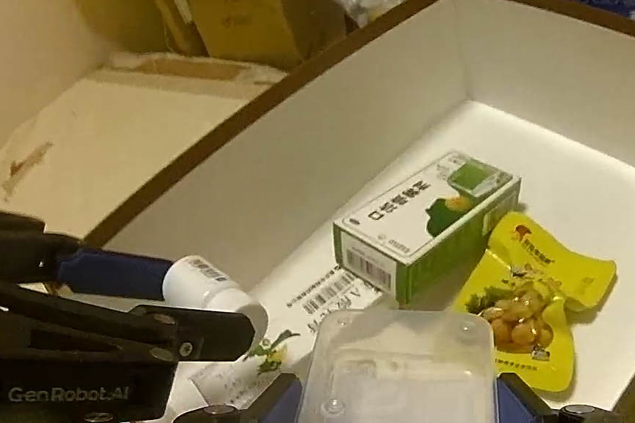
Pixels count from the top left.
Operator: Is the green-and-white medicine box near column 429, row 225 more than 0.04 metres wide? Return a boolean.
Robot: True
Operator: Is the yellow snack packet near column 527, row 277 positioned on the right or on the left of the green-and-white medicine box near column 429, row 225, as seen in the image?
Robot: Right
